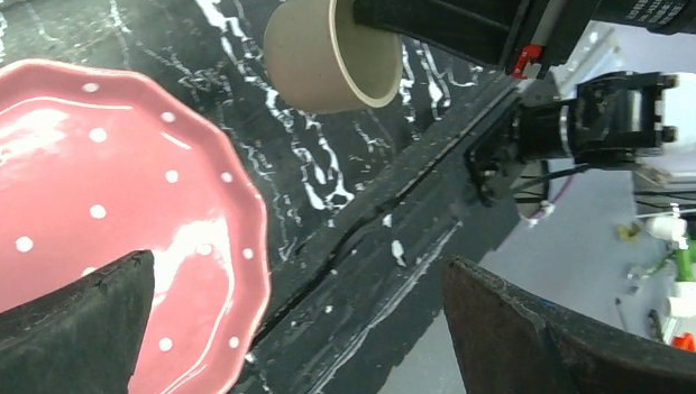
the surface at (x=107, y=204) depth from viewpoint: 23.7 centimeters
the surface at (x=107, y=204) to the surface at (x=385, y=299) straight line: 26.7 centimeters
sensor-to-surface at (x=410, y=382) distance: 45.6 centimeters
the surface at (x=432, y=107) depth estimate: 47.9 centimeters
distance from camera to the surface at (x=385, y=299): 43.6 centimeters
